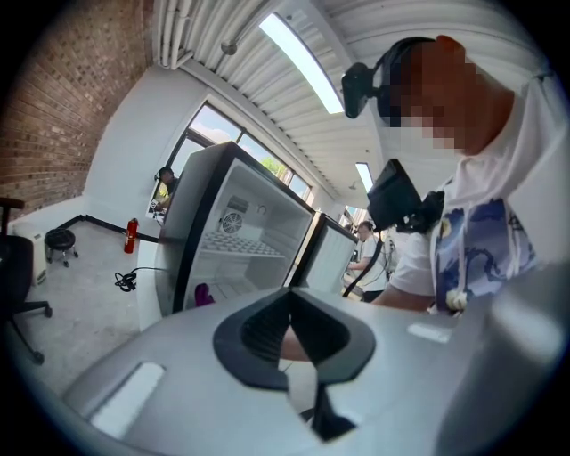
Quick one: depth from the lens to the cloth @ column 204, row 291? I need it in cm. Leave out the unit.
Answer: 30.5
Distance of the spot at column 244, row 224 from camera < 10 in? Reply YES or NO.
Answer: NO.
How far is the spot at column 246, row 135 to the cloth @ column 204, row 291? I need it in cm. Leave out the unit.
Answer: 289.1
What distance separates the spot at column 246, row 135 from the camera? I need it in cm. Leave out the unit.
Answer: 237.3
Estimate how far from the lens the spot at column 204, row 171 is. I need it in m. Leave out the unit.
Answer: 0.225
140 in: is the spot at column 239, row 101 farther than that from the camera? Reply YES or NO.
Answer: NO.
